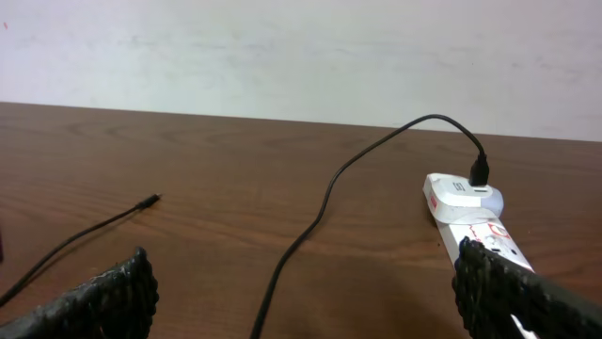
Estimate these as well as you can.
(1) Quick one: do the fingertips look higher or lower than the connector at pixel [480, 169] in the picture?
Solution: lower
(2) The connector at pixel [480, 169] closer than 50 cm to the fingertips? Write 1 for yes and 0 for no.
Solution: 1
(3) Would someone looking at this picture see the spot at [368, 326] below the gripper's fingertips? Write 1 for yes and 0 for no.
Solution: 1
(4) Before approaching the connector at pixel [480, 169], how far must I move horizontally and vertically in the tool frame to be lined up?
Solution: right 19.0 cm, then down 6.3 cm
